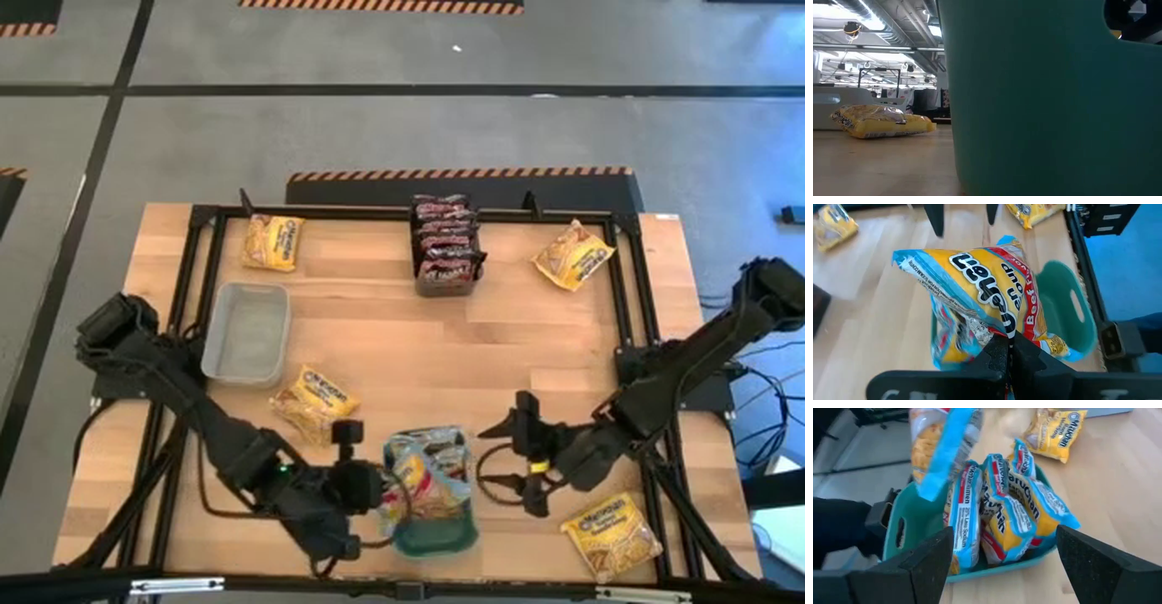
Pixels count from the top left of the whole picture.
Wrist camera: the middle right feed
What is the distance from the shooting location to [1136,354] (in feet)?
0.696

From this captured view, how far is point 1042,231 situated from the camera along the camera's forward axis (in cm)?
39.7

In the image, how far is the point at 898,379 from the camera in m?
0.036

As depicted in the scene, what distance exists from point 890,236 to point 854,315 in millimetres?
228

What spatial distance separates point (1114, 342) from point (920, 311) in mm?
327

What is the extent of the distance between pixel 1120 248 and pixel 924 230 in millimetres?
1480

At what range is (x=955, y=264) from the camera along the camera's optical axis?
93mm

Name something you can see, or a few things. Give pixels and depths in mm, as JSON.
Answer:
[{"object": "teal tray", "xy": [1074, 310], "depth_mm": 248}]

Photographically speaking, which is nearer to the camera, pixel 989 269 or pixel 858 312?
pixel 989 269

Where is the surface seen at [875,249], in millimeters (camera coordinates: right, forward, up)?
(-294, 450, 139)

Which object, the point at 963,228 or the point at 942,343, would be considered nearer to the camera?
the point at 942,343

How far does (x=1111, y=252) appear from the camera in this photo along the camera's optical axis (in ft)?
4.359

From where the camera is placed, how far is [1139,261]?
1.260m

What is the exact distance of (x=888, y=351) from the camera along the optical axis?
12.63 inches

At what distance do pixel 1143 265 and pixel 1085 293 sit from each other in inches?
52.52

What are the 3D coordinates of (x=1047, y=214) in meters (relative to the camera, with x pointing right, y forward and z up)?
(0.131, 0.397, 0.202)

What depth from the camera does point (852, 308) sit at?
37.7cm

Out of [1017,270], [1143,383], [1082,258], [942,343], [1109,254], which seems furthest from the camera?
[1109,254]
